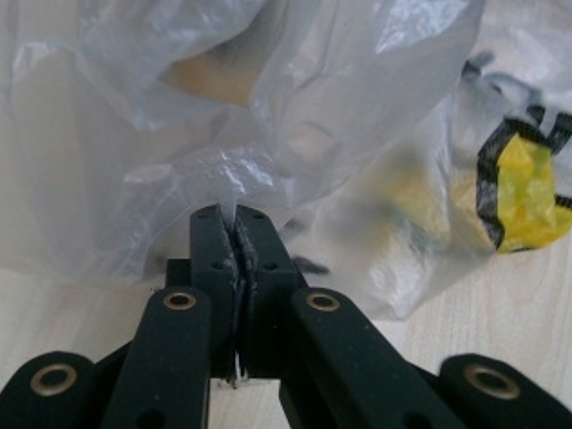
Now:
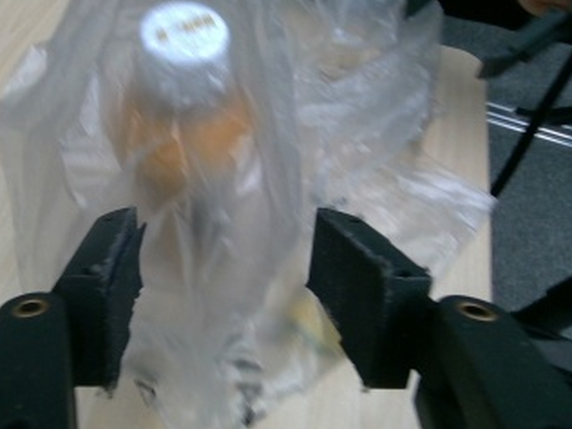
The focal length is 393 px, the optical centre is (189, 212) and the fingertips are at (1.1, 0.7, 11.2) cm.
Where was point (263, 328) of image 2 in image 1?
[334, 218]
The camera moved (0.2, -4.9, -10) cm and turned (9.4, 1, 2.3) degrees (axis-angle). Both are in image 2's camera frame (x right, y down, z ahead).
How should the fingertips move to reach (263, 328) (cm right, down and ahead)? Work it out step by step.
In image 1: (334, 218)
Lens distortion: small
Without the rotation = (334, 218) rotated by (-9.4, -1, -2.3) degrees = (330, 277)
Parallax in x = 330 - 263 = 67 px
Pixels from centre = 330 - 189 = 141 px
Depth = (focal length * move right - pixels from centre * move ahead) / parallax = (393 * 0.2 - 141 * (-10)) / 67 = (78.6 - (-1410)) / 67 = 1488.6 / 67 = 22.2 cm
Right of the camera = (x - centre x) * depth / focal length = (263 - 189) * 22.2 / 393 = 4.2 cm
Down from the camera = (y - centre y) * depth / focal length = (328 - 212) * 22.2 / 393 = 6.6 cm
From the fingertips = (right, down, depth) - fingertips = (4.2, 6.6, 22.2) - (1.1, 0.7, 11.2) = (3.1, 5.9, 11.0) cm
Between the fingers? no
